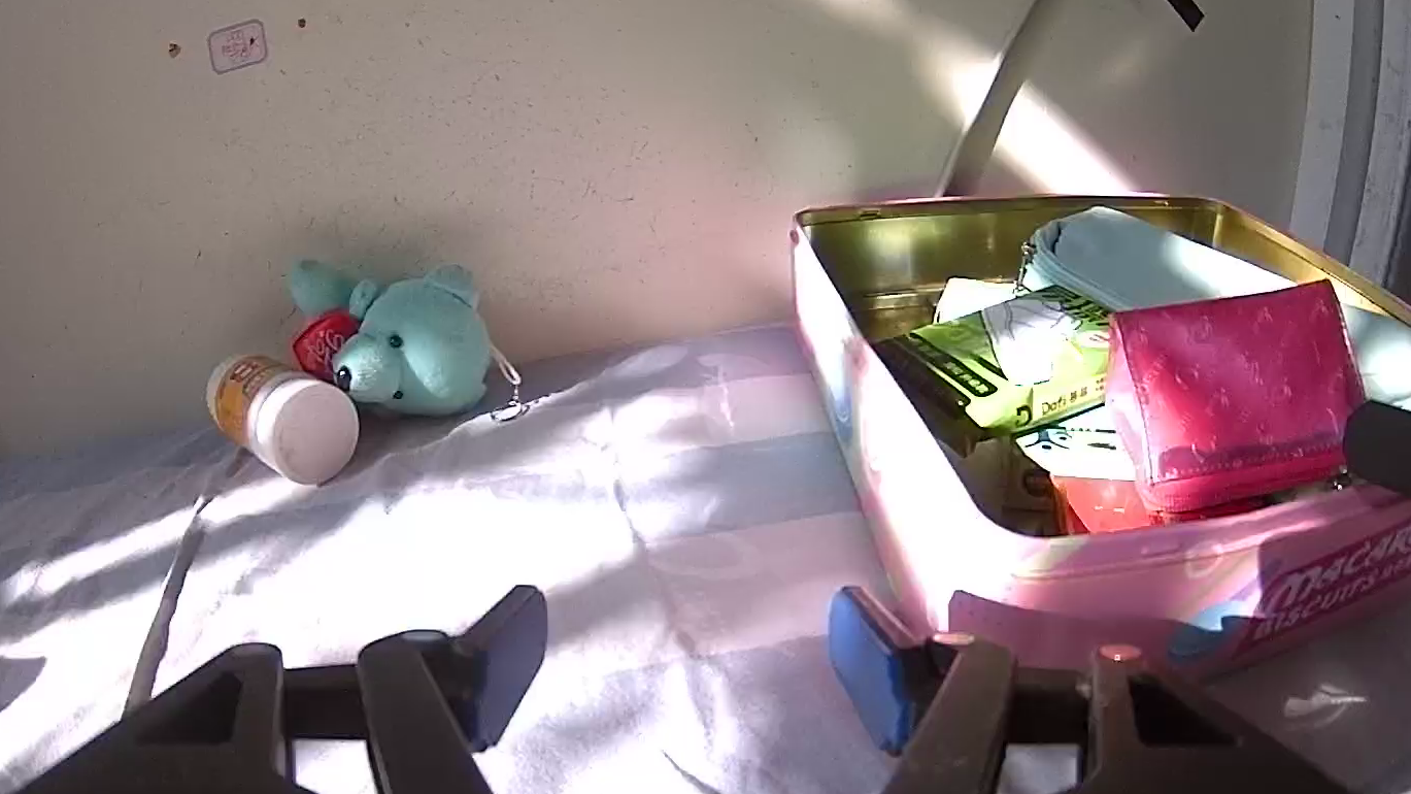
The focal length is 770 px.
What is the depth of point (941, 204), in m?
0.424
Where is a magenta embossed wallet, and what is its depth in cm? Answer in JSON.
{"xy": [1228, 399], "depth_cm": 21.7}
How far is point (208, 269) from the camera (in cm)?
38.0
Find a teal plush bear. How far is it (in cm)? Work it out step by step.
Pixel: (421, 353)
Edges: (386, 406), (390, 284)
Apparent size = sqrt((390 - 386)**2 + (406 - 284)**2) = 122 px
True size ~ 6.2 cm
Depth = focal length * true size / apparent size = 770 * 6.2 / 122 = 39.1 cm
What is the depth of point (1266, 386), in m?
0.212
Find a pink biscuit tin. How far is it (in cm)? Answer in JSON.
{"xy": [1210, 595], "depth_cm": 17.3}
